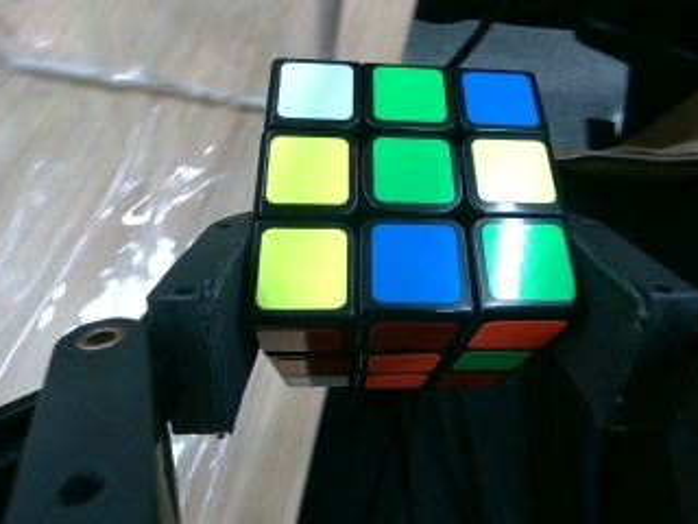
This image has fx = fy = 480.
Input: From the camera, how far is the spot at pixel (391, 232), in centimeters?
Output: 7.7 centimeters
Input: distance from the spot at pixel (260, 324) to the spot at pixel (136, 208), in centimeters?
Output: 20.8 centimeters
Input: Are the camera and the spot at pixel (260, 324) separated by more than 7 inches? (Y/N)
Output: N
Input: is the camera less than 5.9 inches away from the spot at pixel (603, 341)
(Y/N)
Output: Y
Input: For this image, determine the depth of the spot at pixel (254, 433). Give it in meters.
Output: 0.203 meters
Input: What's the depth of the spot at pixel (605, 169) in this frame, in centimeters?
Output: 27.7 centimeters
